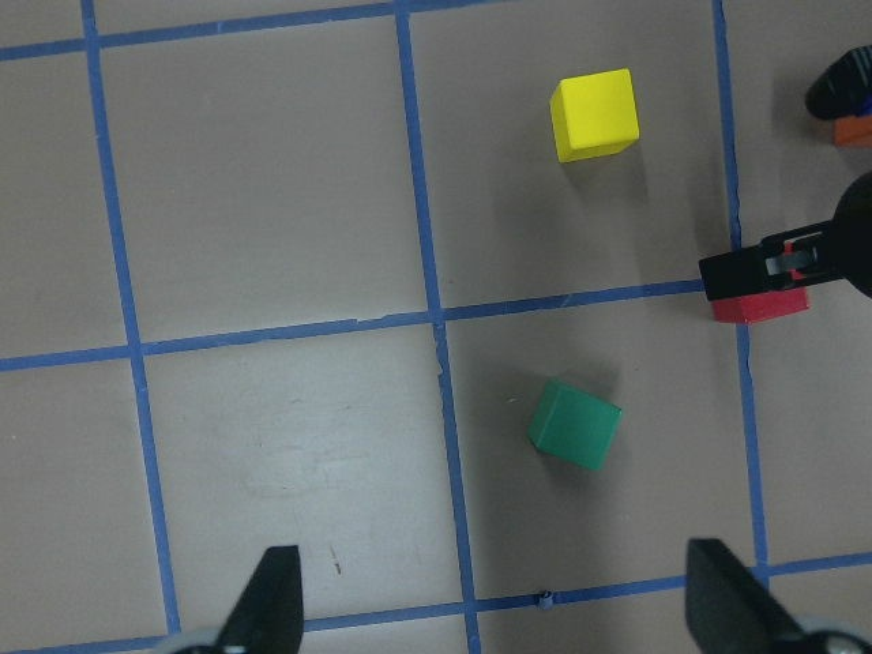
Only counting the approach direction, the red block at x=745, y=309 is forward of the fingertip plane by 30 centimetres.
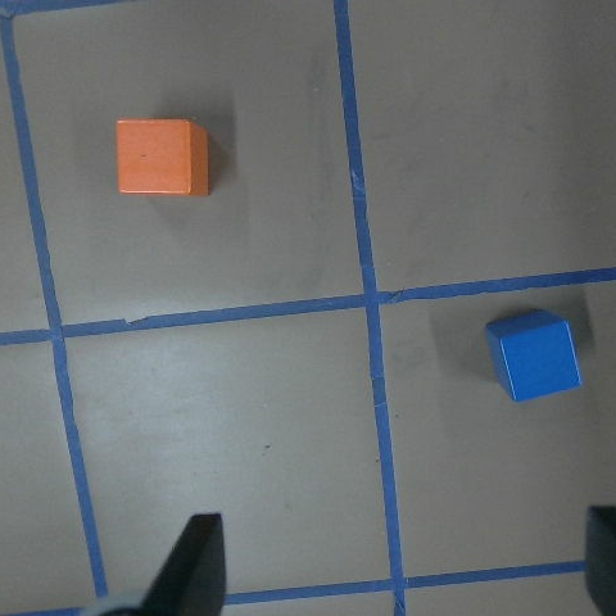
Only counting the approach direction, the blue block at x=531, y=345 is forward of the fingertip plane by 25 centimetres.
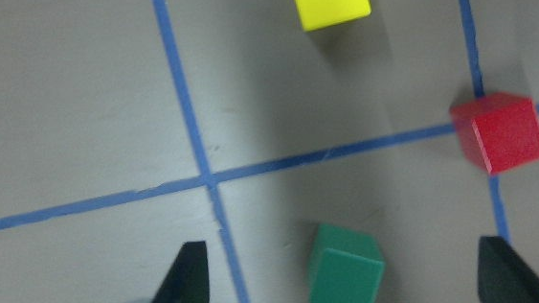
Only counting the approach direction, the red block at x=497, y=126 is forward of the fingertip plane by 17 centimetres.
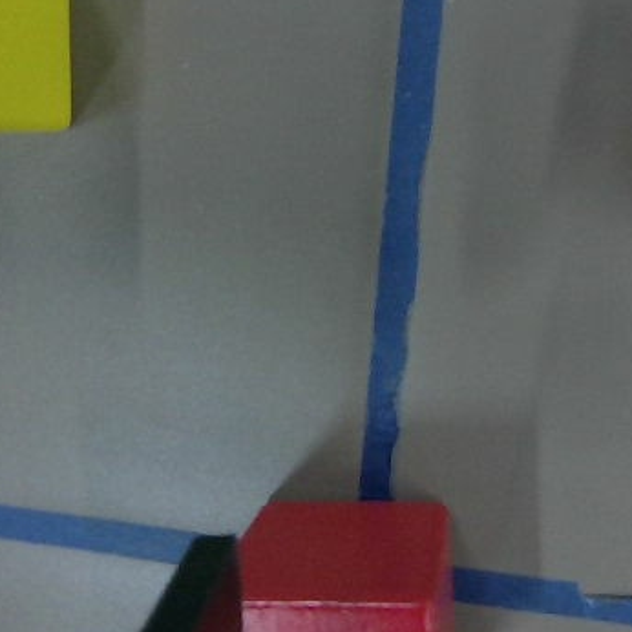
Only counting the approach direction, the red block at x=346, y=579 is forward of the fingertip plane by 2 centimetres.
